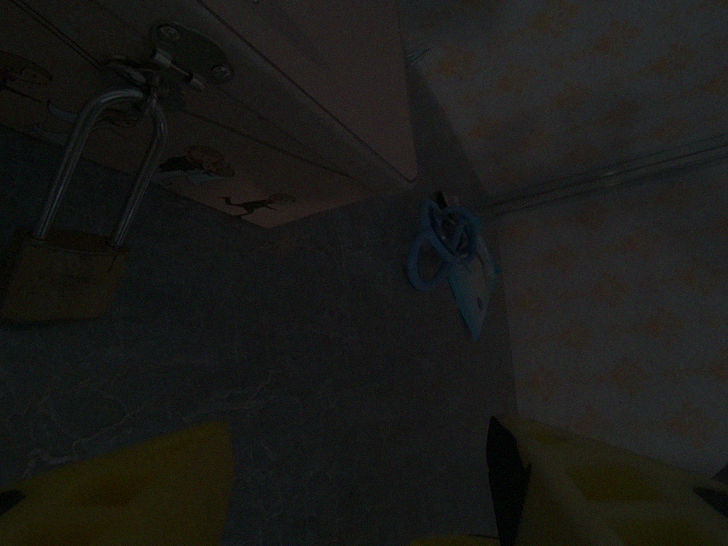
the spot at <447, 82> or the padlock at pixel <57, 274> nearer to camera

the padlock at pixel <57, 274>

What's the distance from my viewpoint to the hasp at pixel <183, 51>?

10.8 centimeters

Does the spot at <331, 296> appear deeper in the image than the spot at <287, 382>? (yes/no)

yes

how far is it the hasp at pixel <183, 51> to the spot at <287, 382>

16.6 centimeters

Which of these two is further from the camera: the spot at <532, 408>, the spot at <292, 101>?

the spot at <532, 408>

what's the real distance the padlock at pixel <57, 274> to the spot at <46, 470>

5.8 centimeters

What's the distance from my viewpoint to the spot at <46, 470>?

13.1 centimeters

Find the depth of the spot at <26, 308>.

12.5 centimeters

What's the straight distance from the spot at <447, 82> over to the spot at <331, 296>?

45.8 centimeters

